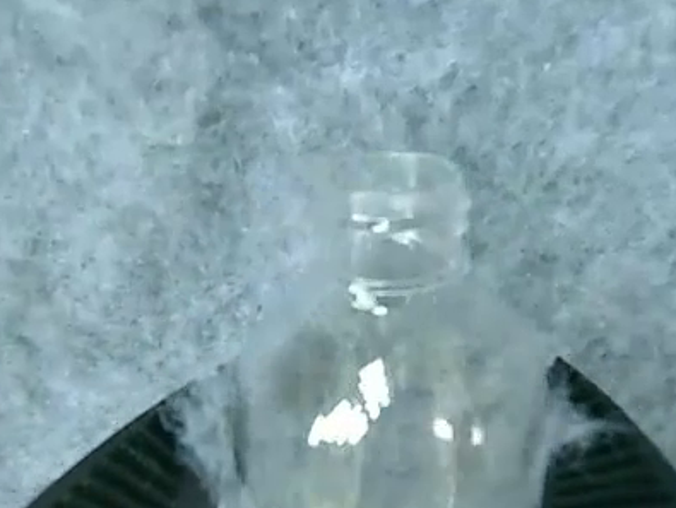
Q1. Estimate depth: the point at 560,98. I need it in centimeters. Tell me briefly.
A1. Approximately 10.8 centimeters.

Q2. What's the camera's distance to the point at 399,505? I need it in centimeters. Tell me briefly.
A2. Roughly 11.2 centimeters from the viewpoint.

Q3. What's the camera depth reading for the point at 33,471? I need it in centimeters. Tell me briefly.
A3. Roughly 13.2 centimeters.

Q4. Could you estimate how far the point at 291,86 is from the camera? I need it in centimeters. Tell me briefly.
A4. That's 10.6 centimeters.

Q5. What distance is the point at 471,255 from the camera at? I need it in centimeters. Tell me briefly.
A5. Maybe 11.3 centimeters.

